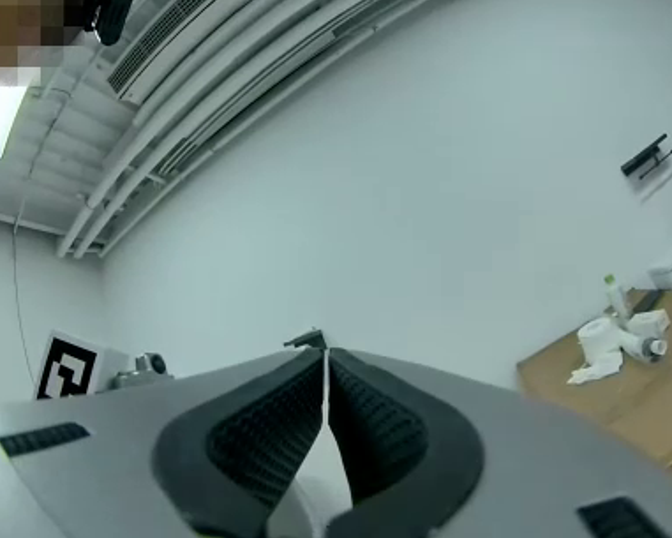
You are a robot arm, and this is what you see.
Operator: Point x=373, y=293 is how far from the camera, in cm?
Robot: 119.0cm
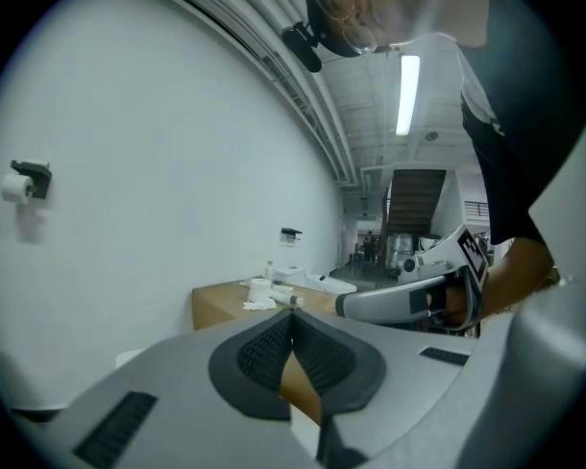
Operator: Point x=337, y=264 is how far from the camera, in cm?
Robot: 361.4cm
